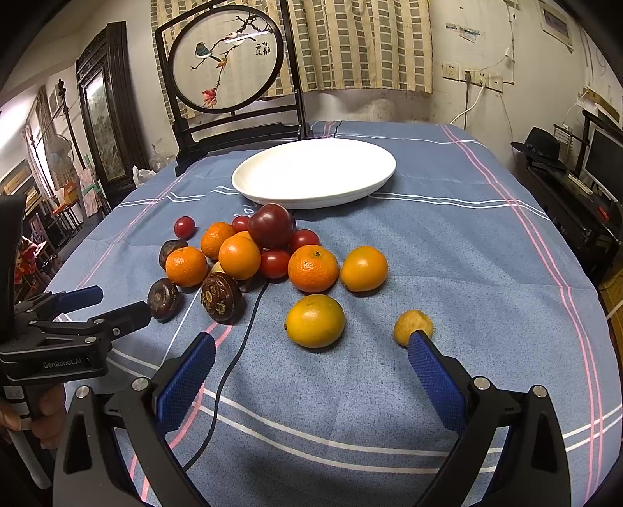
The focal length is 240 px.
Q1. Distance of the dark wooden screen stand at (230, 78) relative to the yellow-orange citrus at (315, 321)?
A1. 0.578 metres.

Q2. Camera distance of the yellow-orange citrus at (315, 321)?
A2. 0.153 metres.

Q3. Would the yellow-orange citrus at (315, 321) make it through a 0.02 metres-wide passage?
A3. Nope.

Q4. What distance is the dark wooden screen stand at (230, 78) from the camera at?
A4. 0.414 metres.

